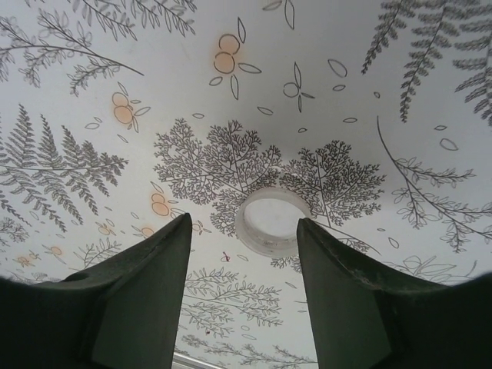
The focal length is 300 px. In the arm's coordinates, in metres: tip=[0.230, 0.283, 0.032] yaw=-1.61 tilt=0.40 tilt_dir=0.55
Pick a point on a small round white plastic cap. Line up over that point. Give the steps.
Small round white plastic cap: pixel (269, 215)
Going straight down, the gripper lands at: (253, 198)
Offset right in the image ≈ 0.009 m
Offset up in the image ≈ -0.011 m
Image right, in the arm's axes = (cos(yaw), sin(yaw)) = (cos(-1.61), sin(-1.61)) = (-0.039, -0.999)
Image up, in the arm's axes = (-sin(yaw), cos(yaw)) = (0.999, -0.039)
Move = offset right × image right + offset up × image up = 0.009 × (-0.039, -0.999) + (-0.011) × (0.999, -0.039) = (-0.011, -0.009) m
New position = tip + move = (0.230, 0.283) + (-0.011, -0.009) = (0.219, 0.274) m
Length of the move = √((-0.011)² + (-0.009)²) = 0.014 m
Lined up before moving (within 0.02 m)? 0.014 < 0.02, so yes
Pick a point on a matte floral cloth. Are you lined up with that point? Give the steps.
Matte floral cloth: pixel (149, 111)
Going straight down, the gripper lands at: (253, 198)
Offset right in the image ≈ -0.054 m
Offset up in the image ≈ 0.045 m
Image right, in the arm's axes = (cos(yaw), sin(yaw)) = (cos(-1.61), sin(-1.61)) = (-0.039, -0.999)
Image up, in the arm's axes = (-sin(yaw), cos(yaw)) = (0.999, -0.039)
Move = offset right × image right + offset up × image up = -0.054 × (-0.039, -0.999) + 0.045 × (0.999, -0.039) = (0.047, 0.052) m
New position = tip + move = (0.230, 0.283) + (0.047, 0.052) = (0.277, 0.335) m
Length of the move = √(0.047² + 0.052²) = 0.070 m
Lined up (within 0.02 m)? 0.070 ≥ 0.02, so no
